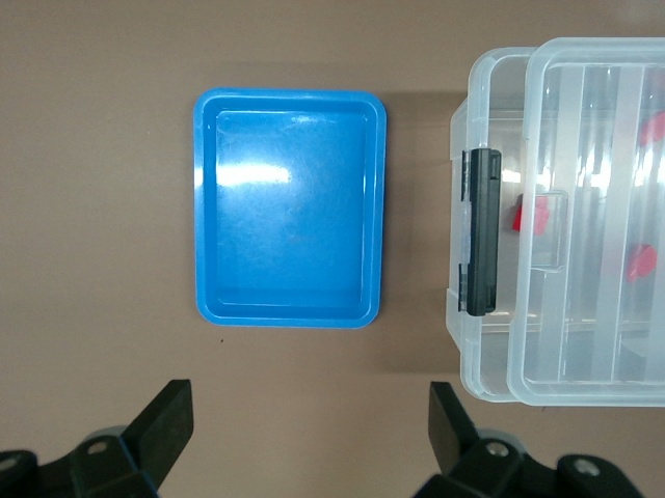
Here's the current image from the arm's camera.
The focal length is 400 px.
Operator: When you look at this photo, can you tell me which of the two, pixel <485, 106> or pixel <602, 437>, is positioned farther away from the camera that took it? Format: JSON
Robot: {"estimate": "pixel <602, 437>"}
Operator: Estimate the true distance between pixel <251, 350> and pixel <7, 307>. (Unit: millimetres) Format: JSON
Robot: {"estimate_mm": 378}
Operator: What is the distance between the camera and pixel <65, 237>, in millimetres? Format: JSON
Robot: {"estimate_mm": 599}
Operator: How far from the camera would you say pixel <7, 307> is, in millimetres? Format: JSON
Robot: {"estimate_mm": 610}
Operator: How far is pixel <120, 161> from where the picture was taken, in millimetres? Format: JSON
Robot: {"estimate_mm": 588}
Operator: What's the z-distance of pixel <175, 371> from the camera, in millimetres? Format: JSON
Robot: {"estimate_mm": 625}
Operator: depth from camera for pixel <251, 350>
(Unit: millimetres) Format: JSON
Robot: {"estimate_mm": 622}
